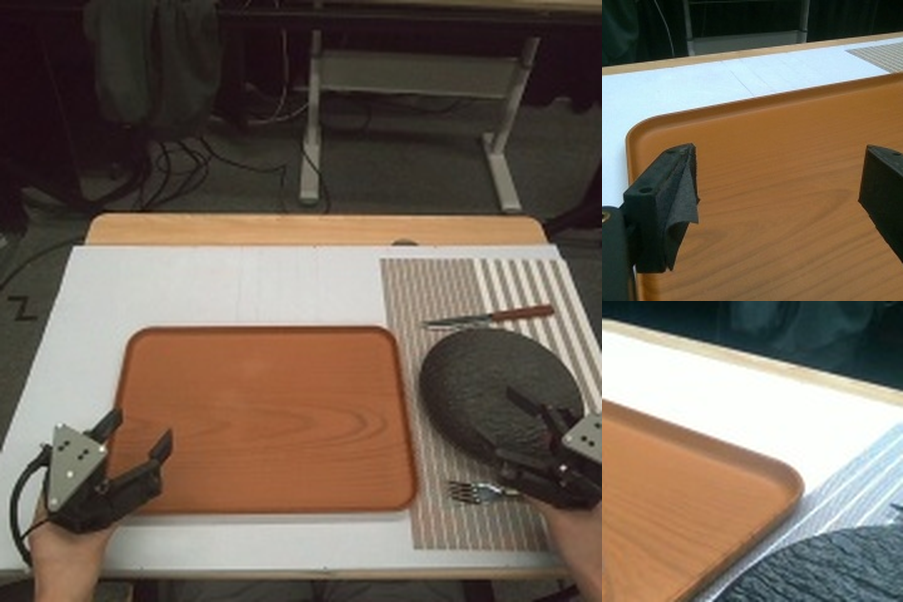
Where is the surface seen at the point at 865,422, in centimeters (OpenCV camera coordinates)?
(8.7, -2.2, 42.7)

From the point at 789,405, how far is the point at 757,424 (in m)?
0.049

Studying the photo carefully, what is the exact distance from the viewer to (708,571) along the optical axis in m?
0.236

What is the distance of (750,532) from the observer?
26.3 centimetres

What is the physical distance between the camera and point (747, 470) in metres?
0.334

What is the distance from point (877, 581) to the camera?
0.758ft

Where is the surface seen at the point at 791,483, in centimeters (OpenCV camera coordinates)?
(2.2, 1.9, 31.5)

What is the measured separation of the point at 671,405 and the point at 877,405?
17.2 centimetres

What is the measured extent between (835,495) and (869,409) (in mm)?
148

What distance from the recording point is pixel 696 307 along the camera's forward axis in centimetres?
156.5

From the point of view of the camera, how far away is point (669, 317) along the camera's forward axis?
5.303ft

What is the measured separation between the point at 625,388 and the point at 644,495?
0.186 metres

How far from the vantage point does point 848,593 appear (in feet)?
0.736

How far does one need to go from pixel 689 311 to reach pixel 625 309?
0.224 metres

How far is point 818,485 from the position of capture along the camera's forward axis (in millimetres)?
333

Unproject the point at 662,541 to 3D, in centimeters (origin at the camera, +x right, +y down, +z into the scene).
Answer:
(-4.6, 4.6, 26.7)

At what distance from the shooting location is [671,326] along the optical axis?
64.11 inches

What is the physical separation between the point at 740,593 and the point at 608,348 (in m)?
0.420
